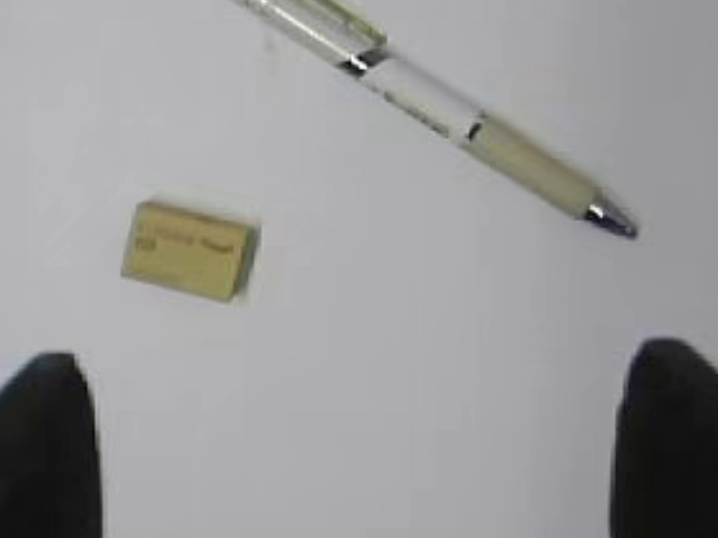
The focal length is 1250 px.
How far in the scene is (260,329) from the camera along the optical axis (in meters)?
0.363

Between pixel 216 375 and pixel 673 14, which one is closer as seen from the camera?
pixel 673 14

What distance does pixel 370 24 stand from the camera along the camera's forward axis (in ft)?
1.122

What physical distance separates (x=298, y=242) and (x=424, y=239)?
0.036 metres

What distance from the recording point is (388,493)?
0.371 m

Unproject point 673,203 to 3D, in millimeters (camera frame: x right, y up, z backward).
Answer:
(88, 18, -350)

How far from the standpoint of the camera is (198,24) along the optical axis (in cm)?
34.6

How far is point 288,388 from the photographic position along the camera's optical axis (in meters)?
0.366

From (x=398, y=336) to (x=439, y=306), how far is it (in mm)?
15

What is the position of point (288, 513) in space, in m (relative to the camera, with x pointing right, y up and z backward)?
(-0.020, -0.071, -0.373)

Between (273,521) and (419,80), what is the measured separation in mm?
136

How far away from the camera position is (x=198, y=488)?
0.373 m

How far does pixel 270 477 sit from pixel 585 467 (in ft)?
0.299

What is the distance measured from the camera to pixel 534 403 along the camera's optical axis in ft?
1.191

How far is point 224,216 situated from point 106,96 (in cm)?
4.7

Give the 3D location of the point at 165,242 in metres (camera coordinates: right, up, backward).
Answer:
(-0.053, 0.008, -0.348)

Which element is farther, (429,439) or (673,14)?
(429,439)

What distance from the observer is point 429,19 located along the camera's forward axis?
13.48 inches

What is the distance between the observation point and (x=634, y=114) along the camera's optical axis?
1.132 ft

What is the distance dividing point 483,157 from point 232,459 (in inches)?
4.52
